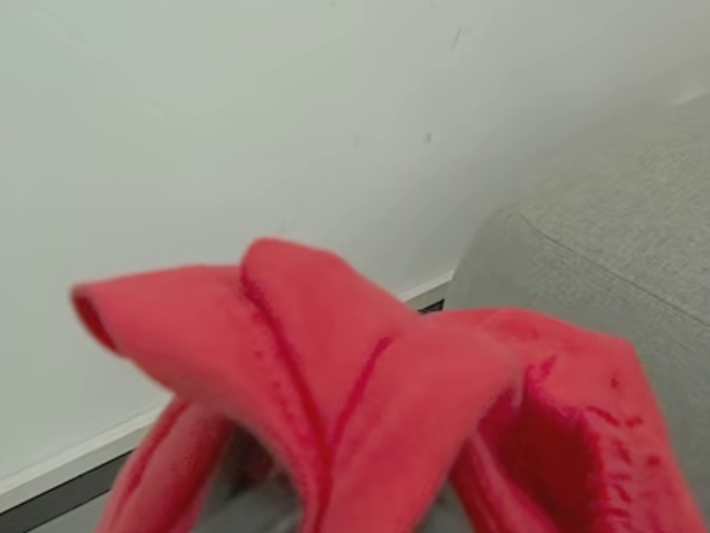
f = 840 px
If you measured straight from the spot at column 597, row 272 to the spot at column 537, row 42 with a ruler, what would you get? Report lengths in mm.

About 378 millimetres.

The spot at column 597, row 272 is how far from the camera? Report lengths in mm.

576 millimetres.

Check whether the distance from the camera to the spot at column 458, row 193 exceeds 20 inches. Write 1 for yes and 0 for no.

1

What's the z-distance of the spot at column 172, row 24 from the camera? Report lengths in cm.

The depth is 63.6 centimetres.

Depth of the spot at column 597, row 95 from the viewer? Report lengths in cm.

The spot at column 597, row 95 sits about 96.5 centimetres away.

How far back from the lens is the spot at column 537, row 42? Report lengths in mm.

Depth: 874 millimetres.

